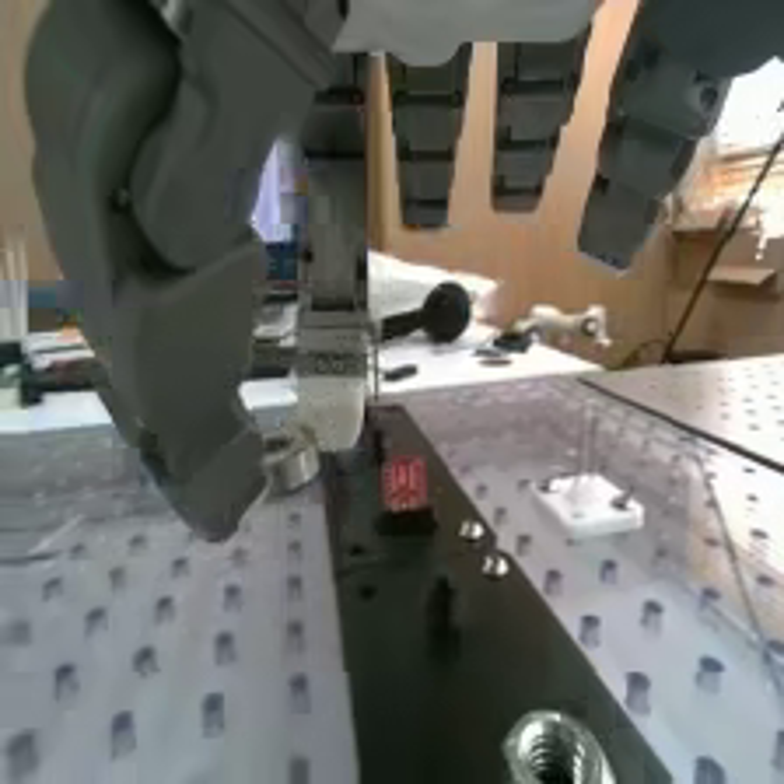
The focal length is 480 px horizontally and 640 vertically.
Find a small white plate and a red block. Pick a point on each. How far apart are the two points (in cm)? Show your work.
Small white plate: pixel (589, 505), depth ≈ 21.9 cm
Red block: pixel (407, 484), depth ≈ 21.3 cm
Difference in the image plane ≈ 8.4 cm
Depth difference = 21.9 − 21.3 = 0.6 cm
Straight-line distance = √(difference in the image plane² + depth difference²) = √(8.4² + 0.6²) = 8.4 cm
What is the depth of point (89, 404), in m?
0.729
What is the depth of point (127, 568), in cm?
20.4
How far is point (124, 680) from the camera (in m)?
0.149
